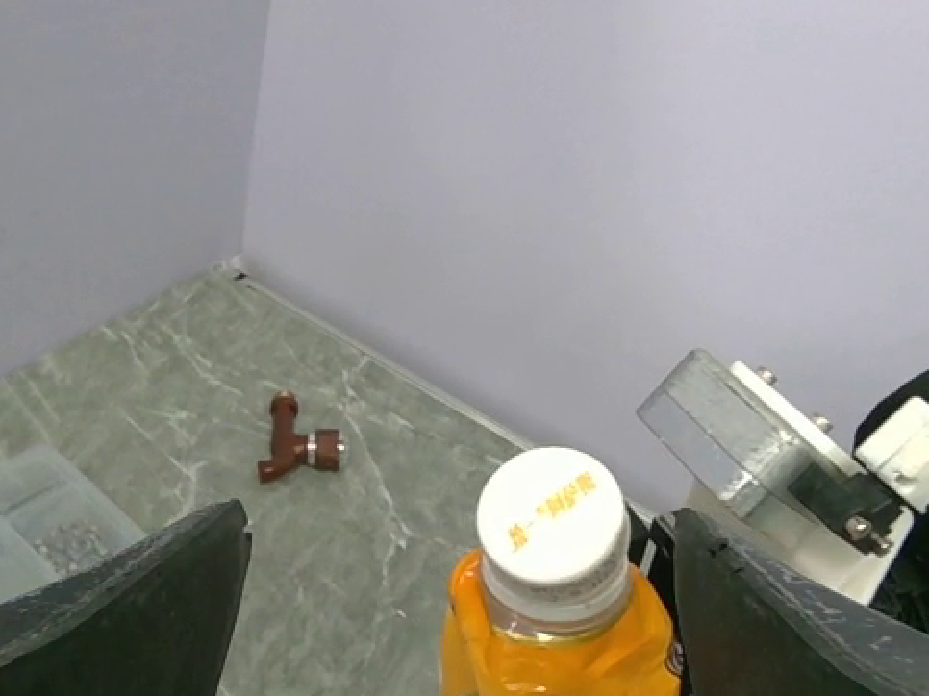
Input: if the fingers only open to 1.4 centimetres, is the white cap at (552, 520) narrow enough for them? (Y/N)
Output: N
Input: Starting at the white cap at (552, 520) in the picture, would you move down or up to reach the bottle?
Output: down
